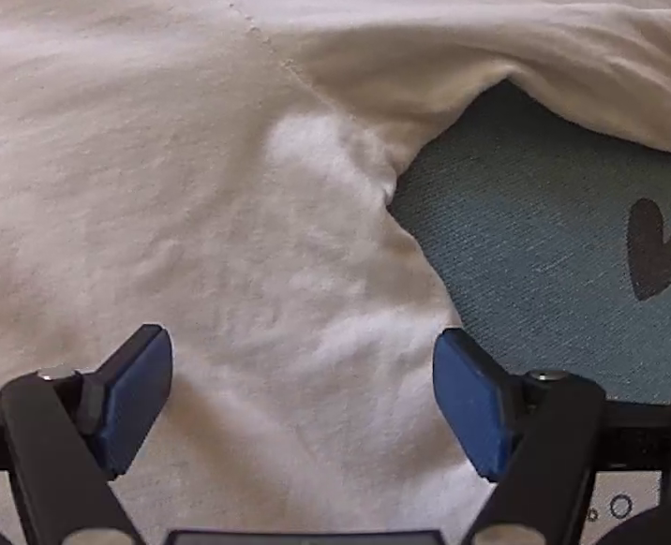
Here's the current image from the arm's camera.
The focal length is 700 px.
Between the point at (327, 177) and the point at (664, 381), the greater distance from the camera belongs to the point at (664, 381).
The distance between the lens and the point at (262, 262) is 188 millimeters.
The depth of the point at (467, 421) is 121 millimeters.
The distance from the camera to the point at (496, 446) is 104 millimeters.
Of the point at (486, 194) and the point at (47, 308), the one nearer the lens is the point at (47, 308).
